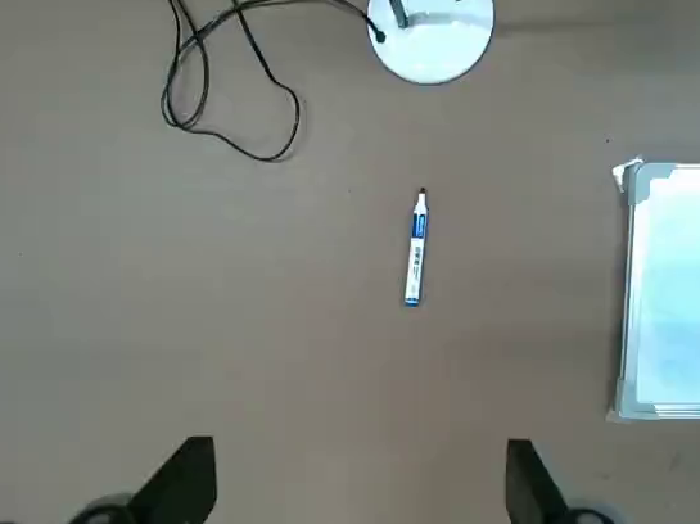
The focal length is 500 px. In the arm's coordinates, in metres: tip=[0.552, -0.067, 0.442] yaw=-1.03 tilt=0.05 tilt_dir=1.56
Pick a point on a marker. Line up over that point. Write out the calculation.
Marker: pixel (420, 212)
Where the gripper would land: (403, 289)
Error right in the picture ≈ 0.020 m
Error up in the picture ≈ 0.090 m
Picture right, in the arm's axes = (cos(yaw), sin(yaw)) = (cos(-1.03), sin(-1.03)) = (0.515, -0.857)
Picture up, in the arm's axes = (-sin(yaw), cos(yaw)) = (0.857, 0.515)
Move = error right × picture right + error up × picture up = 0.020 × (0.515, -0.857) + 0.090 × (0.857, 0.515) = (0.087, 0.029) m
Target = tip + move = (0.552, -0.067) + (0.087, 0.029) = (0.639, -0.038) m
Distance to move = √(0.087² + 0.029²) = 0.092 m
Lined up before moving (within 0.02 m)? 0.092 ≥ 0.02, so no
